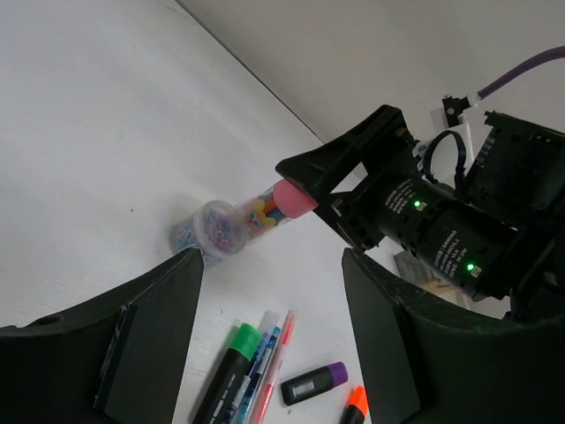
How wide is the purple-and-black marker where the fingers would close on it (cm)? Leave out the unit.
2.6
Need depth of the green-and-black highlighter from the camera. (Unit: cm) Leave out the unit.
31.5
Which is the closer of the two, the pink-capped glue stick or the purple-and-black marker?
pink-capped glue stick
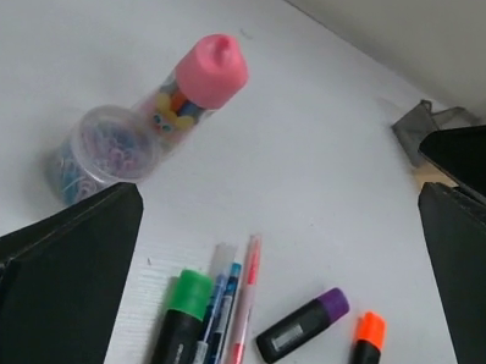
Need depth of the purple-and-black marker from the camera. (Unit: cm) Leave out the unit.
39.1
Which is the closer of the two, the glue stick or the orange pen?
glue stick
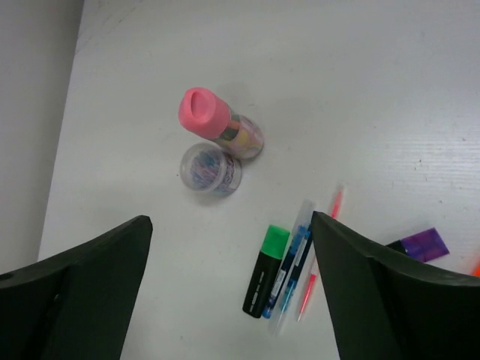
Need depth of the highlighter from the camera. (Unit: cm) Leave out the unit.
32.9
Which is the closer of the two, the glue stick or the blue pen located at (292,266)?
glue stick
